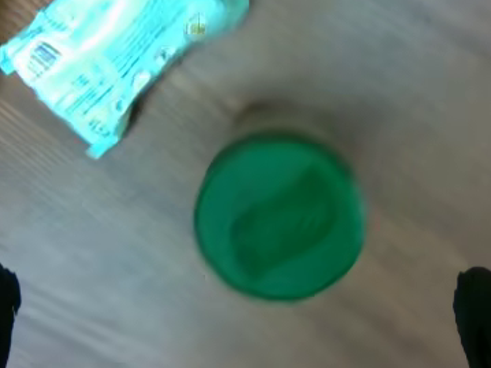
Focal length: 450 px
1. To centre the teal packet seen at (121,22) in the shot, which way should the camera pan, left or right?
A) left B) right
A
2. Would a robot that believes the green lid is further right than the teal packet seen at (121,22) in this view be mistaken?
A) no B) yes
A
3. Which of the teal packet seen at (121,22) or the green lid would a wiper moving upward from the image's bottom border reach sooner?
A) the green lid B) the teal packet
A
